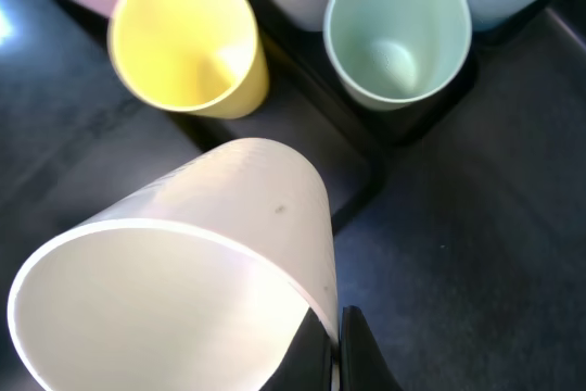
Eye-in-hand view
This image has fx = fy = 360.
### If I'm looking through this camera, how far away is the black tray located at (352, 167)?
27.4 centimeters

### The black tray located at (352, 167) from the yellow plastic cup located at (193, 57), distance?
13.8 centimeters

